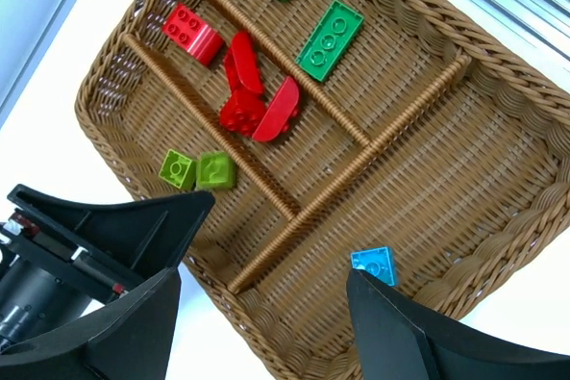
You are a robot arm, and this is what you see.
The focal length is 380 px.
1. If the arm adds an item to the left end of the row formed by the red lego at pixel (186, 29) and the green lego at pixel (340, 24), which one does it go next to, the green lego at pixel (340, 24) or the red lego at pixel (186, 29)?
The red lego
2. Excluding the object nearer the left edge of the view, which one remains, the green lego at pixel (340, 24) or the red lego at pixel (186, 29)?
The green lego
3. Which side of the frame, right or left, is free of the wicker tray at pixel (428, 152)?
Left
